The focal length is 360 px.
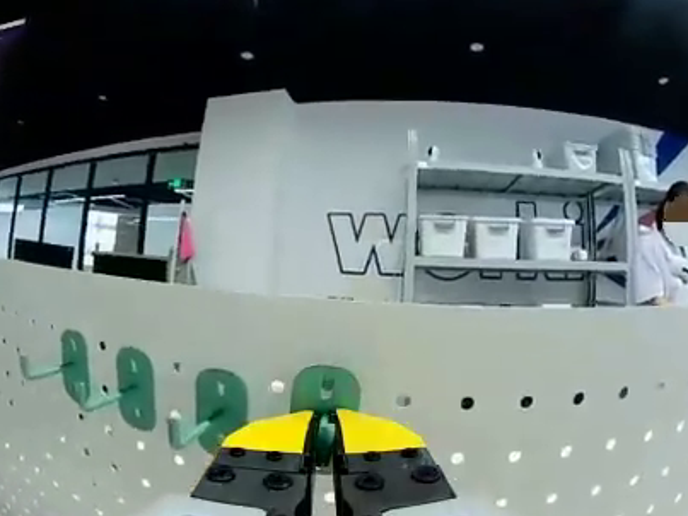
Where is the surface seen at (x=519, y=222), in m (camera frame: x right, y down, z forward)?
(1.077, -0.202, 2.019)

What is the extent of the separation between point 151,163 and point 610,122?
15.379 ft

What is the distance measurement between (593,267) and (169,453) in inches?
95.86

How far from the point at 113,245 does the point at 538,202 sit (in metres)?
4.282

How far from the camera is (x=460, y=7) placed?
5.637ft

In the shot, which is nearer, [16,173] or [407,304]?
[407,304]

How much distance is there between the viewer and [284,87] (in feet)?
8.802

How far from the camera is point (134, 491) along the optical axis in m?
0.151

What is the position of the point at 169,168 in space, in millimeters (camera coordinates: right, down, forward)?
(-1891, -972, 3533)

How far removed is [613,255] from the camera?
2.052 meters

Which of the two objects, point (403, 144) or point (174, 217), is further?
point (174, 217)

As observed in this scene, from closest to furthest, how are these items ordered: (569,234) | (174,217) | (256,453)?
(256,453) < (569,234) < (174,217)

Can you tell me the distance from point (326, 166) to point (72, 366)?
8.737ft

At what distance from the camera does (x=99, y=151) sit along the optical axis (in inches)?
139.24

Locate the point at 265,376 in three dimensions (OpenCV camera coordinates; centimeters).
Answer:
(-3.2, 5.0, 14.2)

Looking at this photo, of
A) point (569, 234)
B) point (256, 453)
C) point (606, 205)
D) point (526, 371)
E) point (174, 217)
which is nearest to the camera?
point (256, 453)

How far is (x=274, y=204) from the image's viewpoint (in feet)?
8.636

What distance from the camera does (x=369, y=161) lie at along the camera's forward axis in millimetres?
2668

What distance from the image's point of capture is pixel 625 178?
69.70 inches

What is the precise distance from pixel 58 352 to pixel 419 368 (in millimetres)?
203

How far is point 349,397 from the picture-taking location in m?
0.126

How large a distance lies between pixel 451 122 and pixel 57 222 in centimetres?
483.2

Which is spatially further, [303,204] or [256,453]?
[303,204]
